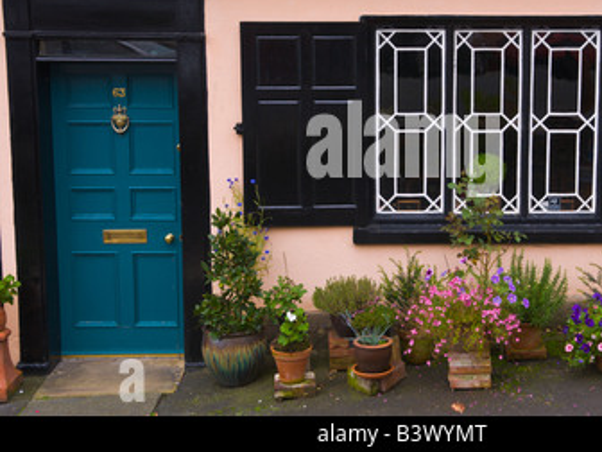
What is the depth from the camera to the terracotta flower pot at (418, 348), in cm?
603.1
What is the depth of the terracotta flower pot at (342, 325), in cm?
597.3
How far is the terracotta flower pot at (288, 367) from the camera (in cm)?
560.2
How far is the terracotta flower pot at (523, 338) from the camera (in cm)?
604.3
